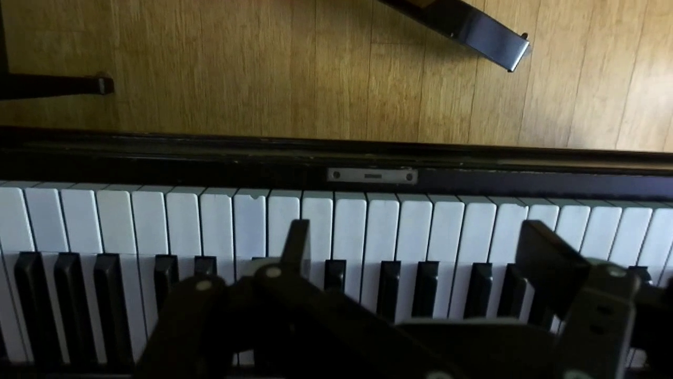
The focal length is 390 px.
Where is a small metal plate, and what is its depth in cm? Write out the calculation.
Pixel: (354, 175)
Endpoints: (327, 175), (417, 176)
Size in the image = sqrt((417 - 327)^2 + (176 - 175)^2) = 90 px
Actual size: about 6.7 cm
Distance = focal length * actual size / size in the image = 390 * 6.7 / 90 = 29.0 cm
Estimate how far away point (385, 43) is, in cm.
92.0
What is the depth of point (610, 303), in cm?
9.3
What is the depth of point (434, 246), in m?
0.283
